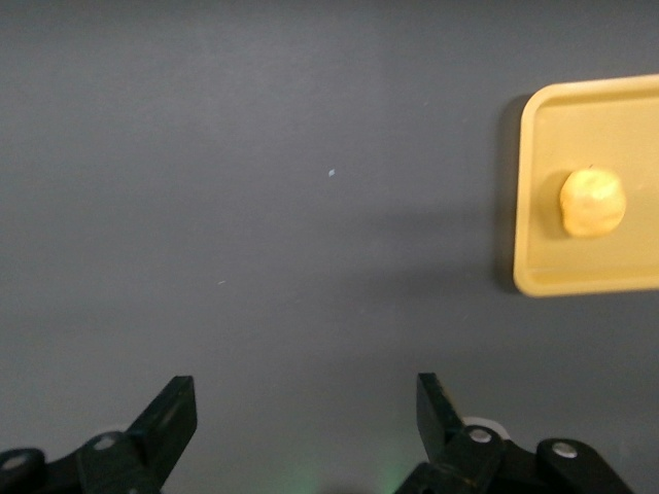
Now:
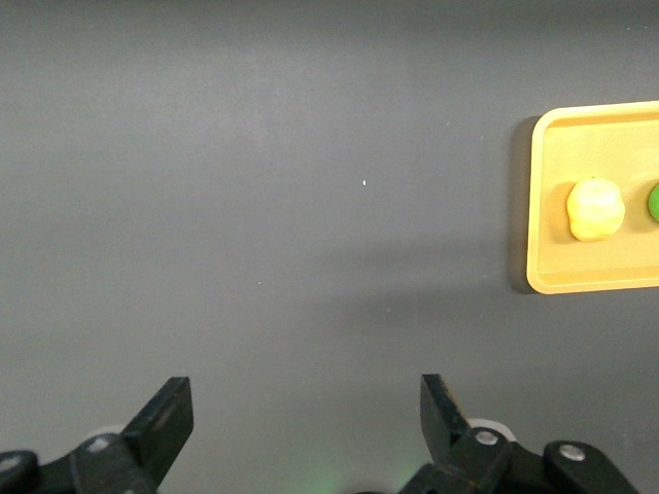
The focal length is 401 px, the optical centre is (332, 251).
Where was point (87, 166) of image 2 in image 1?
[27, 156]
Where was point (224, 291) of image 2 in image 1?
[185, 291]
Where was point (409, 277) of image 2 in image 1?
[383, 275]
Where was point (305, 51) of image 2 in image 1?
[259, 23]
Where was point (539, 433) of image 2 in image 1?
[526, 439]
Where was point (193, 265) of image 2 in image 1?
[149, 262]
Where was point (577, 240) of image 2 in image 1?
[570, 236]
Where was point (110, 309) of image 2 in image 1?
[66, 309]
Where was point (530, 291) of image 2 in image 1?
[518, 291]
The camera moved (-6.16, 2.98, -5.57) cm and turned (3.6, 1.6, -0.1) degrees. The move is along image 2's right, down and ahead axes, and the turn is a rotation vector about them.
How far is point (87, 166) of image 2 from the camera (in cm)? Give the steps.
Same point in image 1: (27, 156)
Lens distortion: small
With the camera's turn undone = (27, 156) rotated by (-3.6, -1.6, 0.1) degrees = (13, 180)
Disparity in x = 13 - 87 = -74 px
Pixels from centre = 13 - 332 = -319 px
Depth = (focal length * move right - pixels from centre * move ahead) / disparity = (401 * (-6.16) - (-319) * (-5.57)) / (-74) = (-2470.16 - 1776.83) / (-74) = -4246.99 / (-74) = 57.4 cm
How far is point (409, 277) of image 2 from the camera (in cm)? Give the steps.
Same point in image 1: (383, 275)
Lens distortion: small
With the camera's turn undone = (383, 275) rotated by (-3.6, -1.6, 0.1) degrees = (372, 300)
Disparity in x = 372 - 409 = -37 px
Pixels from centre = 372 - 332 = 40 px
Depth = (focal length * move right - pixels from centre * move ahead) / disparity = (401 * (-6.16) - 40 * (-5.57)) / (-37) = (-2470.16 - (-222.8)) / (-37) = -2247.36 / (-37) = 60.7 cm
